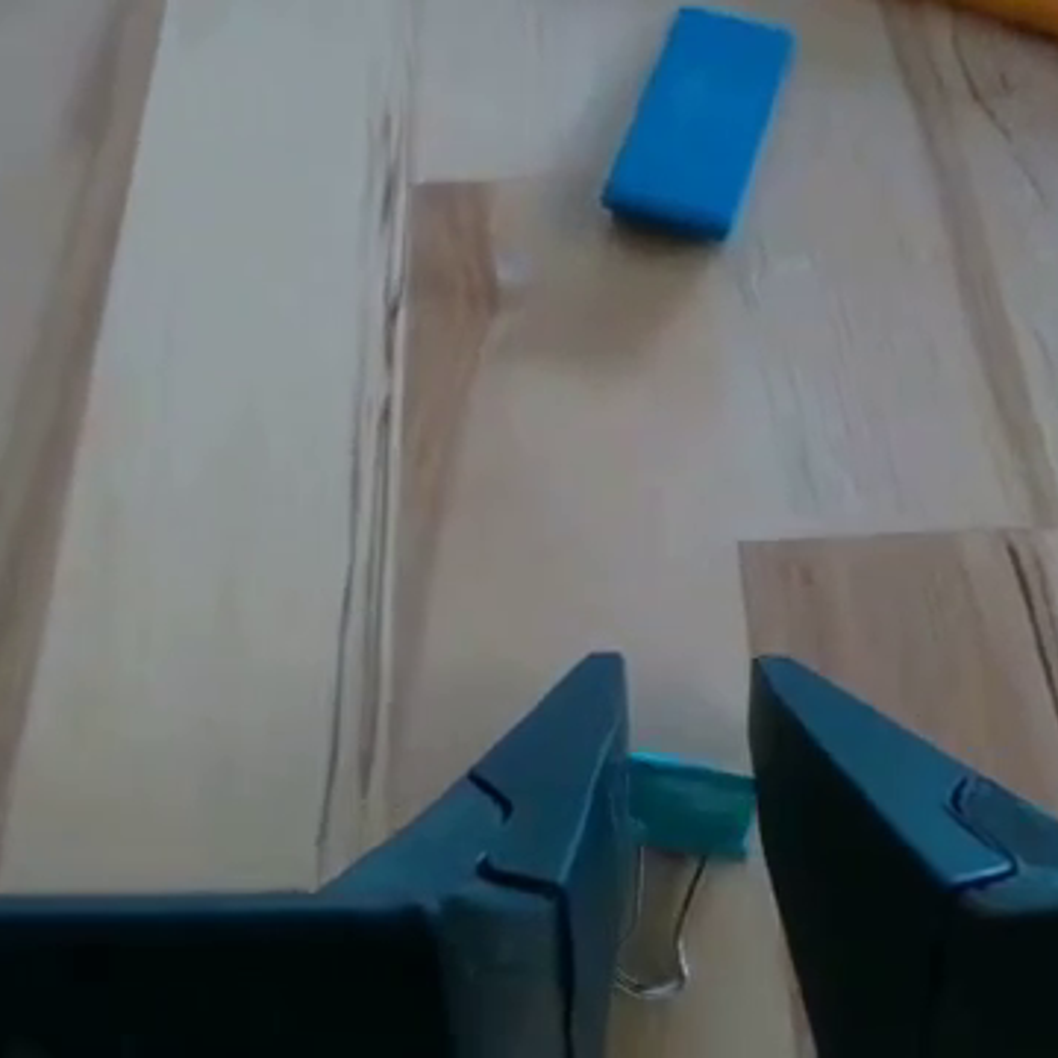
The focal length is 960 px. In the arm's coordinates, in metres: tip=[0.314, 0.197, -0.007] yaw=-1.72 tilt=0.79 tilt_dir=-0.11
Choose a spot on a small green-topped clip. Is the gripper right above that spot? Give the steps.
Small green-topped clip: at (692, 797)
Spot straight below the gripper: (701, 691)
Gap right in the picture ≈ -0.001 m
Gap up in the picture ≈ -0.012 m
Picture right, in the arm's axes = (cos(yaw), sin(yaw)) = (cos(-1.72), sin(-1.72)) = (-0.149, -0.989)
Picture up, in the arm's axes = (-sin(yaw), cos(yaw)) = (0.989, -0.149)
Move = gap right × picture right + gap up × picture up = -0.001 × (-0.149, -0.989) + (-0.012) × (0.989, -0.149) = (-0.012, 0.003) m
Target = tip + move = (0.314, 0.197) + (-0.012, 0.003) = (0.302, 0.200) m
Distance to move = √((-0.012)² + 0.003²) = 0.012 m
Lined up (within 0.02 m)? 0.012 < 0.02, so yes
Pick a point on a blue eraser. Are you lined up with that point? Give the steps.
Blue eraser: at (703, 107)
Spot straight below the gripper: (701, 691)
Gap right in the picture ≈ 0.004 m
Gap up in the picture ≈ 0.089 m
Picture right, in the arm's axes = (cos(yaw), sin(yaw)) = (cos(-1.72), sin(-1.72)) = (-0.149, -0.989)
Picture up, in the arm's axes = (-sin(yaw), cos(yaw)) = (0.989, -0.149)
Move = gap right × picture right + gap up × picture up = 0.004 × (-0.149, -0.989) + 0.089 × (0.989, -0.149) = (0.087, -0.017) m
Target = tip + move = (0.314, 0.197) + (0.087, -0.017) = (0.401, 0.180) m
Distance to move = √(0.087² + (-0.017)²) = 0.089 m
Lined up (within 0.02 m)? 0.089 ≥ 0.02, so no
